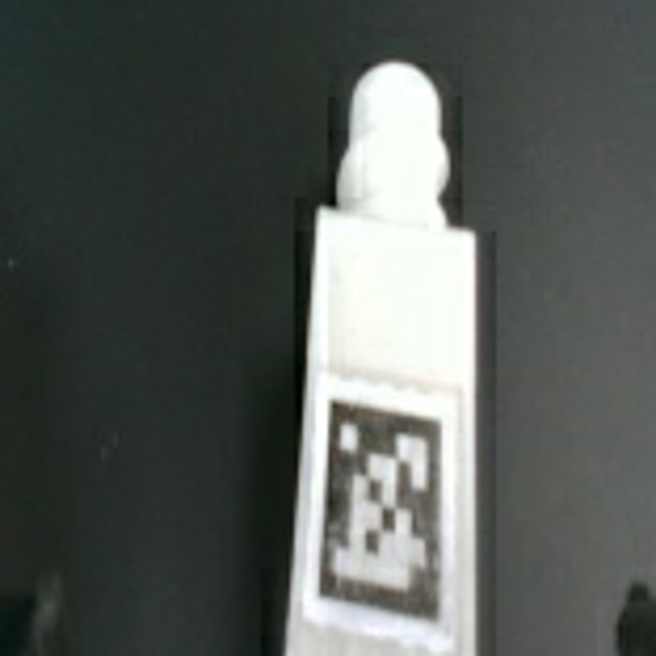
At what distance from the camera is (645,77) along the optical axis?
176 millimetres

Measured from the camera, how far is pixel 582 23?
0.180 m

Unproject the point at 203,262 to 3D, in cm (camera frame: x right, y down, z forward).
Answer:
(-3.0, -0.9, 16.0)

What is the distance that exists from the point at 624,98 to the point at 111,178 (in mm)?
132

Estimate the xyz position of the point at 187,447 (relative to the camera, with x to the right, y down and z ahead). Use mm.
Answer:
(-32, 15, 148)

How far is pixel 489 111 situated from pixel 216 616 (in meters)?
0.098

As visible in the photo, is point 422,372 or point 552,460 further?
point 552,460

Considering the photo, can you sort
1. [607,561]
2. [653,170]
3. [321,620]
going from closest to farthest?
1. [321,620]
2. [607,561]
3. [653,170]

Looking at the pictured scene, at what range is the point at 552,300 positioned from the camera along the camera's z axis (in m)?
0.159

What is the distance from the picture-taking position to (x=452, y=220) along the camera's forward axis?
0.164 meters

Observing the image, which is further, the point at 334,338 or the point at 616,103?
the point at 616,103

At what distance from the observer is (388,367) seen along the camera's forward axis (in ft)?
0.393

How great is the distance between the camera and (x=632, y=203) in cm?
16.6

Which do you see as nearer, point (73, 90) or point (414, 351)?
point (414, 351)

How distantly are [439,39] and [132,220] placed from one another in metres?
0.085

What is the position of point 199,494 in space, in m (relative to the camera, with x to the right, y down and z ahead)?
(-0.028, 0.021, 0.145)

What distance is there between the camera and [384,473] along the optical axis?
0.115 meters

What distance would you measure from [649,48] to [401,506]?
0.114 meters

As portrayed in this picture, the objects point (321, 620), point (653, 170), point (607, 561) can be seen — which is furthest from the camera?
point (653, 170)

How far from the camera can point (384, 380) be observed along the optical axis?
0.392ft

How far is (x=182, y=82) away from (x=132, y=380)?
0.049 meters

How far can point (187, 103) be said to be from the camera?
0.564 ft

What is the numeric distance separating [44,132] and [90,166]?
0.014m
